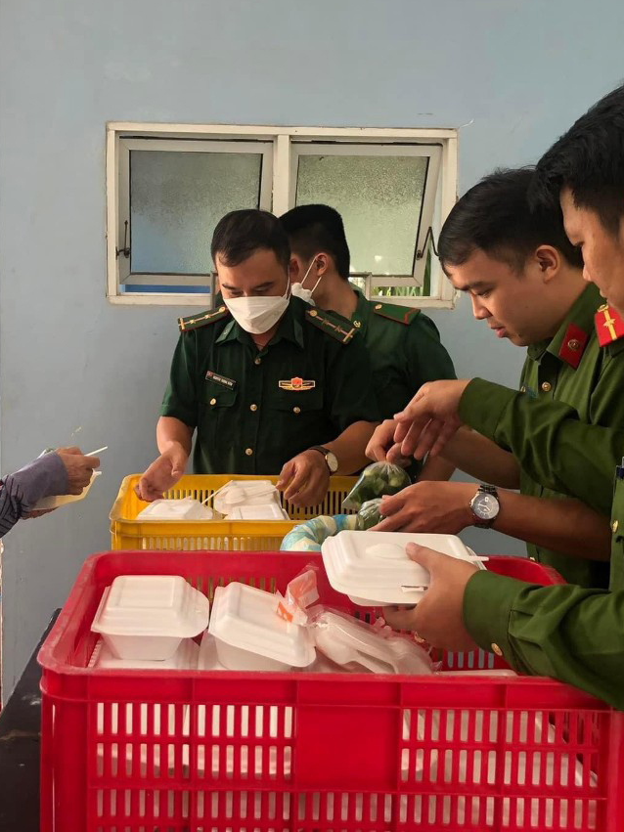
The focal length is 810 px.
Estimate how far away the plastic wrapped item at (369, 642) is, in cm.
99.0
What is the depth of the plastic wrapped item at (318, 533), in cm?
125.5
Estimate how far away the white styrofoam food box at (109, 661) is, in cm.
96.6
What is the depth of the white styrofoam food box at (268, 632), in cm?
94.9
